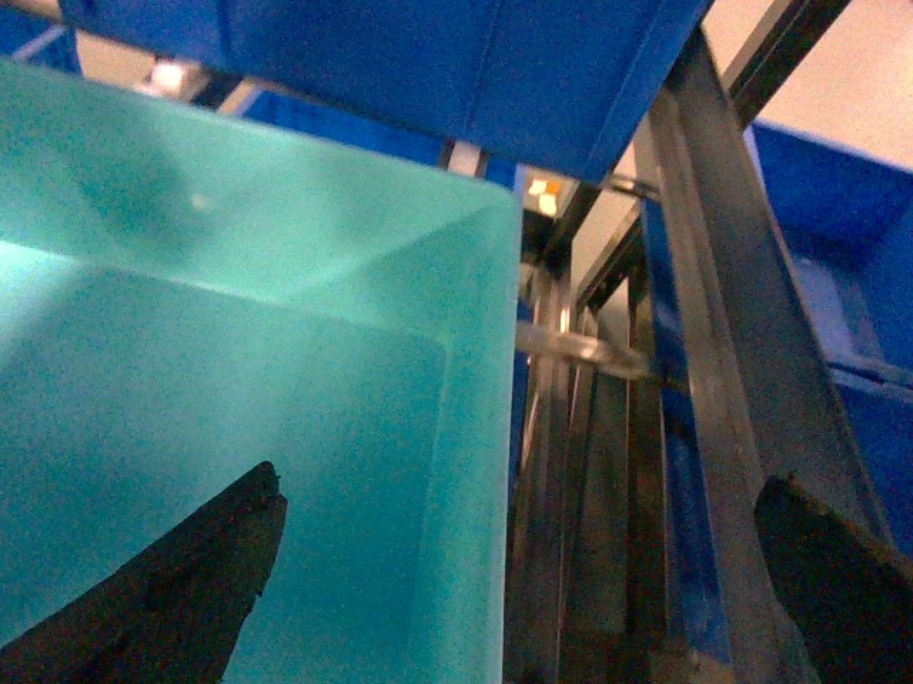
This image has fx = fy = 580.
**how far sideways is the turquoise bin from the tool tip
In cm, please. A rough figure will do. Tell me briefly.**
My estimate is 12 cm to the left.

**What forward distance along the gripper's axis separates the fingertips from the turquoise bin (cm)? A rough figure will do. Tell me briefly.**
17 cm in the pointing direction.

